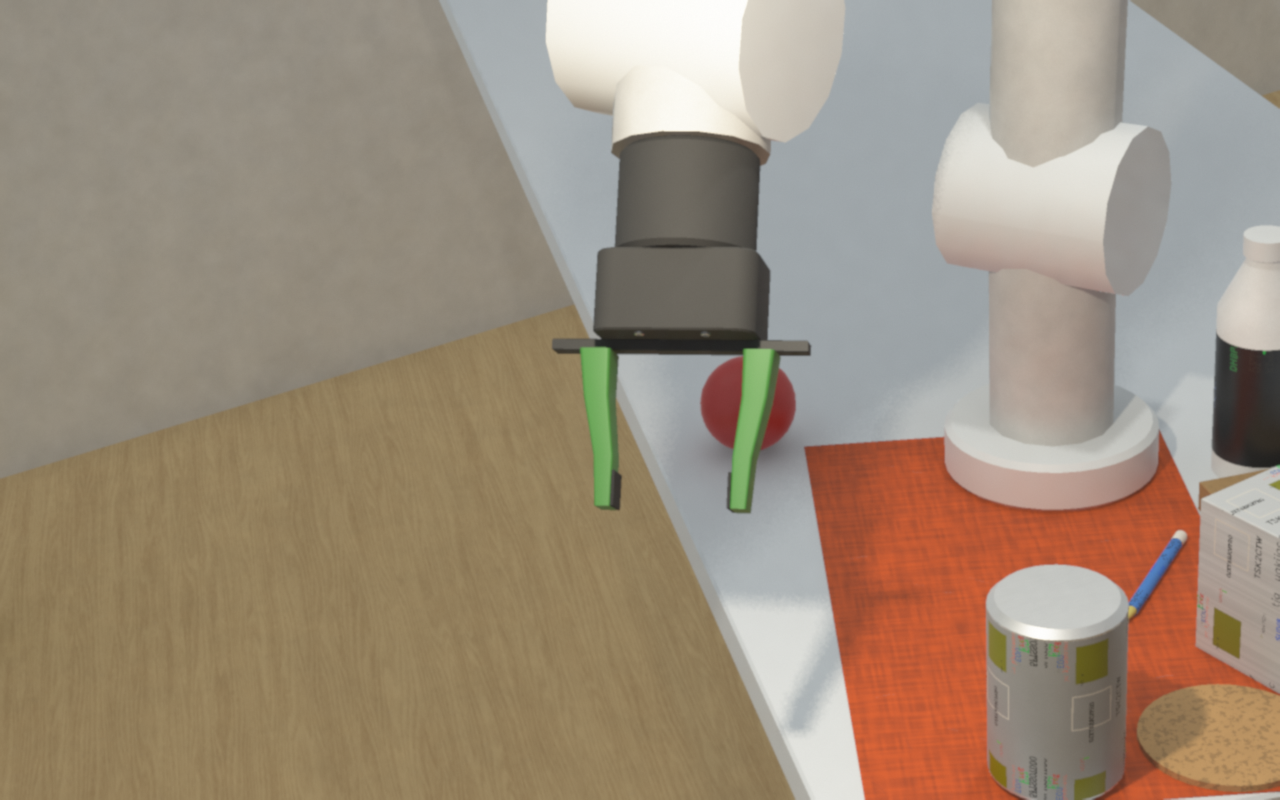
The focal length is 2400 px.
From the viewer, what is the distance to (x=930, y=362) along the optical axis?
1784 millimetres

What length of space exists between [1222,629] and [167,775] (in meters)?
1.882

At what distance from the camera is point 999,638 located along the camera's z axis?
1255mm

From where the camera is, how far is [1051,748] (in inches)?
49.74

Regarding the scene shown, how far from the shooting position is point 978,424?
1.611 metres

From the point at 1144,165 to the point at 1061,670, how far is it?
1.323 feet

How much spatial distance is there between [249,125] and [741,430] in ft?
8.823

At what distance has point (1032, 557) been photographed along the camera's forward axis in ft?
4.981

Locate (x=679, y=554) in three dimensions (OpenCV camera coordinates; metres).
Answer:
(0.056, 0.219, 3.398)

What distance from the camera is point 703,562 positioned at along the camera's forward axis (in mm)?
1546

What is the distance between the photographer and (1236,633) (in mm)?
1377

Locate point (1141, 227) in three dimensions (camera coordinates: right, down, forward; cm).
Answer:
(31.8, -10.9, 152.3)

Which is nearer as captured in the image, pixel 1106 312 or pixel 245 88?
pixel 1106 312

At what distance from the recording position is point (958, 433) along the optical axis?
63.05 inches

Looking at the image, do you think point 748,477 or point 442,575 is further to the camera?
point 442,575

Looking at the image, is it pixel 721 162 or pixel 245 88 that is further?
pixel 245 88

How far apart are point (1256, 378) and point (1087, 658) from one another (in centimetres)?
37.7
